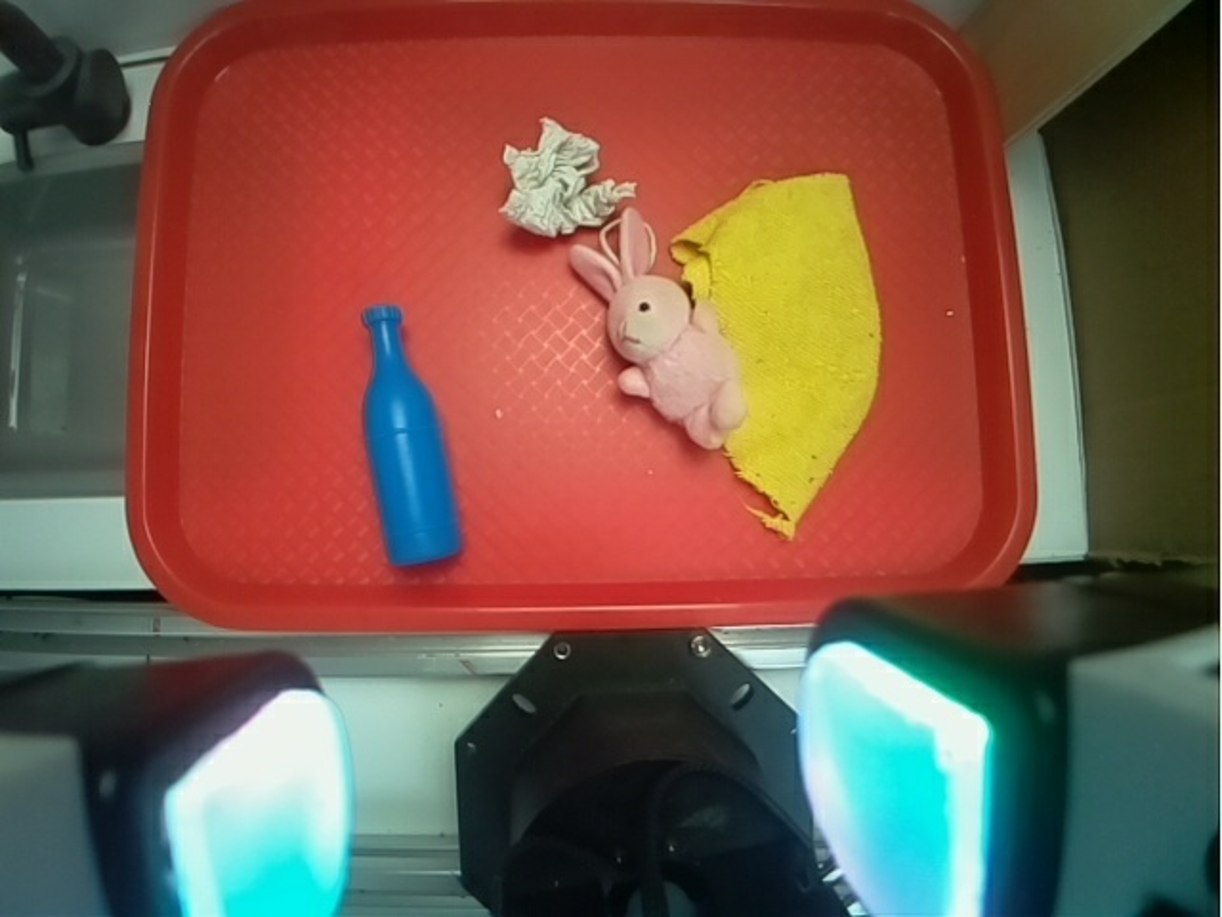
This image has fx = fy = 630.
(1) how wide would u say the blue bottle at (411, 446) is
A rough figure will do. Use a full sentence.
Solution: The physical width of the blue bottle at (411, 446) comes out to 0.03 m.
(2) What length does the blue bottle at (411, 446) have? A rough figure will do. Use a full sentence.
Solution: Measured along its longest side, the blue bottle at (411, 446) is about 0.11 m.
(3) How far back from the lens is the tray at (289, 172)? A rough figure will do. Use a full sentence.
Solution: Measured from the camera, the tray at (289, 172) is 0.29 m away.
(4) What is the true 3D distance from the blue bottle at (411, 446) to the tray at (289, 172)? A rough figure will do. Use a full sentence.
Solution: The direct distance between the blue bottle at (411, 446) and the tray at (289, 172) works out to 0.15 m.
